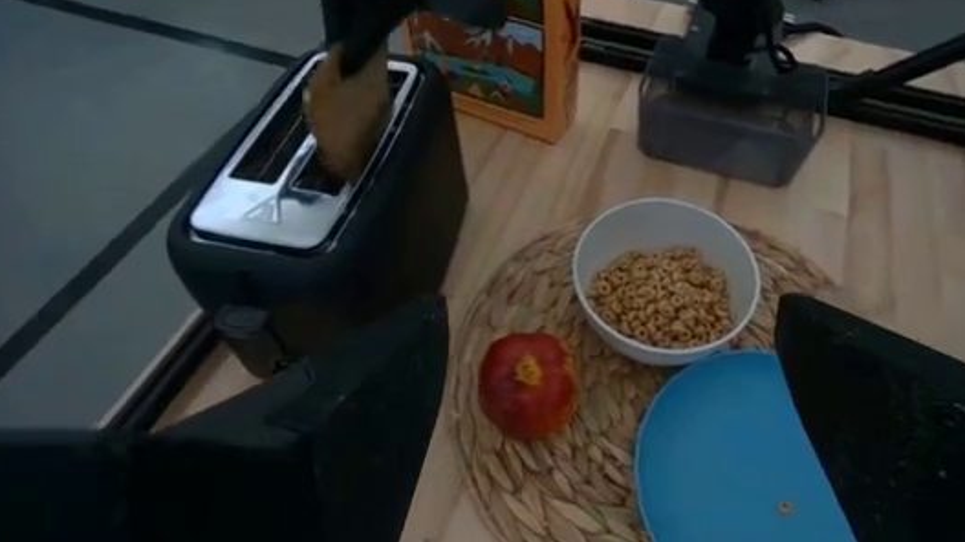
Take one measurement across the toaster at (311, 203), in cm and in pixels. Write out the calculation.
Actual size ≈ 24.0 cm
Edges: (177, 270), (456, 132)
Apparent size = √((456 − 177)² + (270 − 132)²) = 311 px
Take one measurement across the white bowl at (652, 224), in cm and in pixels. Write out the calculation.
Actual size ≈ 14.8 cm
Edges: (587, 314), (744, 243)
Apparent size = √((744 − 587)² + (314 − 243)²) = 172 px
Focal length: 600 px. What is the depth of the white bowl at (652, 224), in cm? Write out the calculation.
Distance = focal length × actual size / apparent size = 600 × 14.8 / 172 = 51.6 cm
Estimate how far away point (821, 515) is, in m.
0.433
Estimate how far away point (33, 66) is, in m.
2.107
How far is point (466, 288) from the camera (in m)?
0.563
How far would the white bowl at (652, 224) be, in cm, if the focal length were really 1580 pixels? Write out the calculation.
Distance = focal length × actual size / apparent size = 1580 × 14.8 / 172 = 136.0 cm
